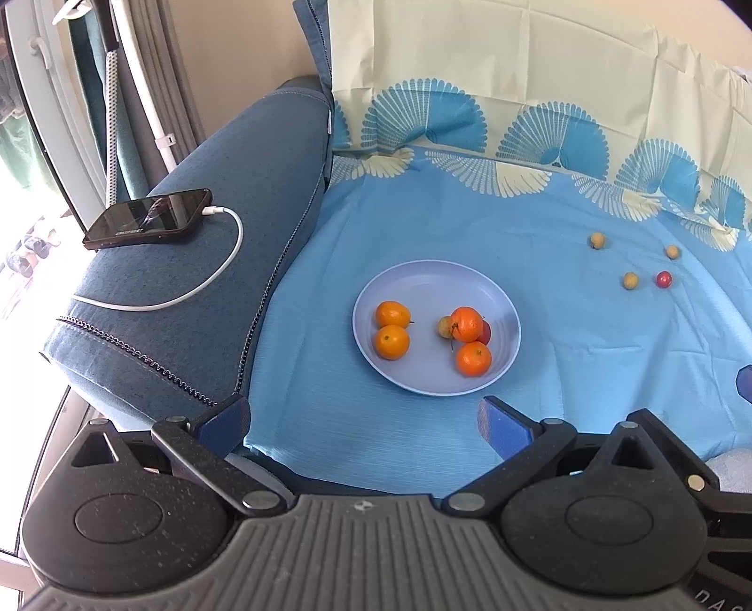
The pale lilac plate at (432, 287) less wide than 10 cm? No
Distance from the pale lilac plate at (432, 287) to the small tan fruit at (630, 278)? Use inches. 12.6 in
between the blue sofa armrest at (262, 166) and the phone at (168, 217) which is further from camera The blue sofa armrest
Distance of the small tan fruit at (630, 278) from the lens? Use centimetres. 41.9 cm
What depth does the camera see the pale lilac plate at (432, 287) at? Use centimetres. 43.7 cm
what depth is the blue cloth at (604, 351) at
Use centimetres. 36.8 cm
